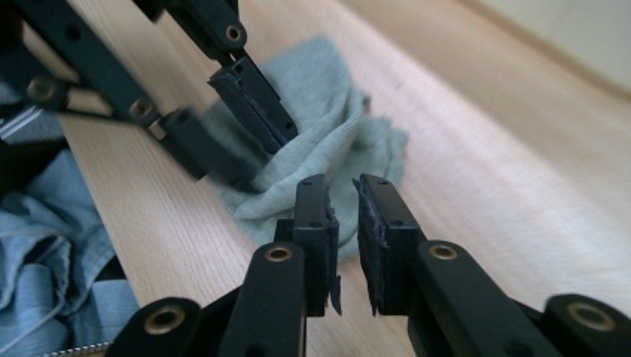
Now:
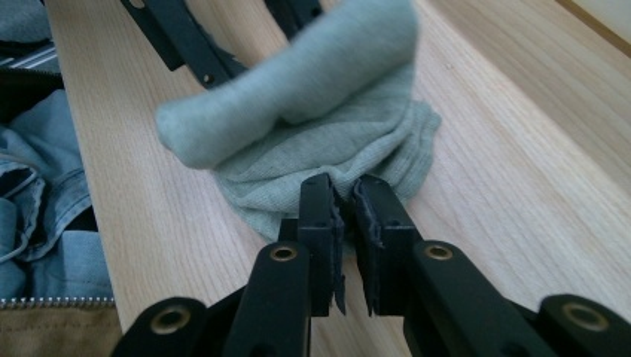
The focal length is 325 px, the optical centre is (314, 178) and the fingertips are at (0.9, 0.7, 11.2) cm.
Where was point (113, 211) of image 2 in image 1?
[136, 257]
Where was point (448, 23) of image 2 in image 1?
[389, 43]
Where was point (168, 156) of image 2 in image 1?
[174, 203]
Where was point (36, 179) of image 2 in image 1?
[63, 242]
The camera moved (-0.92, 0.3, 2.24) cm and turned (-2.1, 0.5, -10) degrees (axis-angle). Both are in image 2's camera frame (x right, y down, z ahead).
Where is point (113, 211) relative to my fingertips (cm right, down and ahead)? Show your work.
Match in image 1: (136, 257)
Lens distortion: small
Corrected for the turn = (136, 257) rotated by (2.1, -0.5, 10) degrees = (123, 213)
Disparity in x = 123 − 113 = 10 px
Pixels from centre = 123 − 314 = -191 px
Depth = (focal length × move right − pixels from centre × move ahead) / disparity = (325 × (-0.92) − (-191) × 2.24) / 10 = (-299 − (-427.84)) / 10 = 128.84 / 10 = 12.9 cm
Right of the camera ≈ -8.1 cm
Down from the camera ≈ 1.4 cm
From the fingertips = (right, down, depth) − fingertips = (-8.1, 1.4, 12.9) − (0.9, 0.7, 11.2) = (-9.0, 0.7, 1.7) cm
Between the fingers? no
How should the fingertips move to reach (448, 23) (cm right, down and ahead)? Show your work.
Match in image 1: (389, 43)
Lens distortion: small
Corrected for the turn = (389, 43) rotated by (2.1, -0.5, 10) degrees = (411, 44)
Disparity in x = 411 − 448 = -37 px
Pixels from centre = 411 − 314 = 97 px
Depth = (focal length × move right − pixels from centre × move ahead) / disparity = (325 × (-0.92) − 97 × 2.24) / (-37) = (-299 − 217.28) / (-37) = -516.28 / (-37) = 14.0 cm
Right of the camera = (x − centre x) × depth / focal length = (448 − 314) × 14.0 / 325 = 5.8 cm
Down from the camera = (y − centre y) × depth / focal length = (23 − 178) × 14.0 / 325 = -6.7 cm
From the fingertips = (right, down, depth) − fingertips = (5.8, -6.7, 14.0) − (0.9, 0.7, 11.2) = (4.9, -7.4, 2.8) cm
Between the fingers? no
